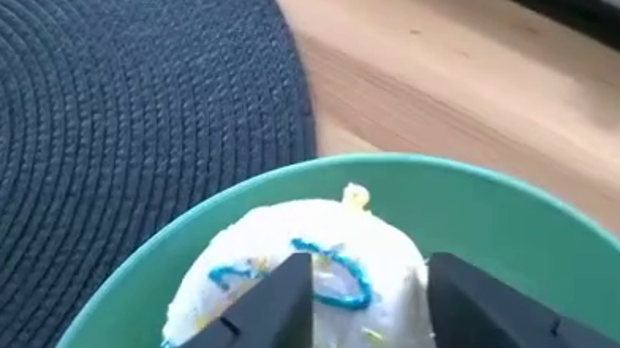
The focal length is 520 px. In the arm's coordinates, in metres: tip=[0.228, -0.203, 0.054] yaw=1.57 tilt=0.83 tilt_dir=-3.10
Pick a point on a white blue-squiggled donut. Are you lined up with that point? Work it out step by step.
White blue-squiggled donut: at (345, 296)
Where the gripper would land if lowered straight down: (380, 272)
Offset right in the picture ~ -0.008 m
Offset up in the picture ~ -0.006 m
Picture right, in the arm's axes = (cos(yaw), sin(yaw)) = (cos(1.57), sin(1.57)) = (0.001, 1.000)
Picture up, in the arm's axes = (-sin(yaw), cos(yaw)) = (-1.000, 0.001)
Move = offset right * picture right + offset up * picture up = -0.008 * (0.001, 1.000) + (-0.006) * (-1.000, 0.001) = (0.006, -0.008) m
Target = tip + move = (0.228, -0.203) + (0.006, -0.008) = (0.234, -0.211) m
Distance to move = sqrt(0.006**2 + (-0.008)**2) = 0.010 m
Lined up (within 0.02 m)? 0.010 < 0.02, so yes
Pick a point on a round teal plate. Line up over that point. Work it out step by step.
Round teal plate: at (559, 255)
Where the gripper would land if lowered straight down: (380, 272)
Offset right in the picture ~ 0.062 m
Offset up in the picture ~ 0.024 m
Picture right, in the arm's axes = (cos(yaw), sin(yaw)) = (cos(1.57), sin(1.57)) = (0.001, 1.000)
Picture up, in the arm's axes = (-sin(yaw), cos(yaw)) = (-1.000, 0.001)
Move = offset right * picture right + offset up * picture up = 0.062 * (0.001, 1.000) + 0.024 * (-1.000, 0.001) = (-0.024, 0.062) m
Target = tip + move = (0.228, -0.203) + (-0.024, 0.062) = (0.204, -0.141) m
Distance to move = sqrt((-0.024)**2 + 0.062**2) = 0.066 m
Already lined up (within 0.02 m)? 0.066 >= 0.02, so no
